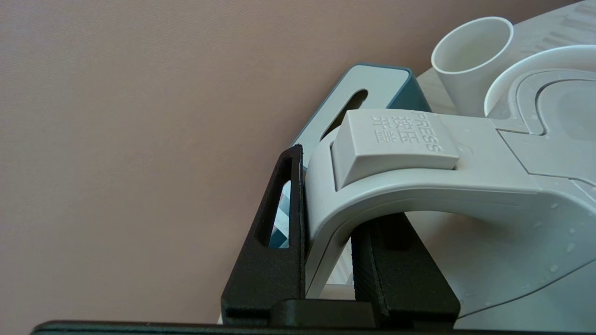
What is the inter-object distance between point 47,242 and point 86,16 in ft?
0.976

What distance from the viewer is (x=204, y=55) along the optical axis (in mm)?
373

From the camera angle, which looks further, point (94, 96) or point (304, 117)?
point (304, 117)

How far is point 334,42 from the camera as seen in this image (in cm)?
43.6

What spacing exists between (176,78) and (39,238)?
0.917 feet

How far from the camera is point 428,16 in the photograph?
481 millimetres

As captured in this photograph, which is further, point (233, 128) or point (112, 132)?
point (233, 128)

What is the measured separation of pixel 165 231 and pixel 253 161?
0.571 ft

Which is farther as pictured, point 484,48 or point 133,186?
point 133,186

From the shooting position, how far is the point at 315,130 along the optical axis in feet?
1.430

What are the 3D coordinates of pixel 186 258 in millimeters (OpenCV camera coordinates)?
(-191, 150, 512)

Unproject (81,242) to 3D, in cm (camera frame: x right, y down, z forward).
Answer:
(-30.5, 10.2, 42.3)

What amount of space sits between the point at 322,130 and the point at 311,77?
86 mm

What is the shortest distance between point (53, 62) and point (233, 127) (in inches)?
8.23

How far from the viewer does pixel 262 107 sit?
439 millimetres

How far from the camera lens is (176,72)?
369mm

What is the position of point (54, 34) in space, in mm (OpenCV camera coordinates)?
(-247, -137, 305)

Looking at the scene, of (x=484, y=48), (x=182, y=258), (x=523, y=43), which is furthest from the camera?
(x=182, y=258)

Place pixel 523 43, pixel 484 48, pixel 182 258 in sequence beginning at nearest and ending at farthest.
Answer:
1. pixel 484 48
2. pixel 523 43
3. pixel 182 258

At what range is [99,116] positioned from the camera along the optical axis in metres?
0.357

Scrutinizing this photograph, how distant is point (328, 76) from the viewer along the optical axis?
45.9 centimetres

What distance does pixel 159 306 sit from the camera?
540mm

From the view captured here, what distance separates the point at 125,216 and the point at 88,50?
0.733 ft
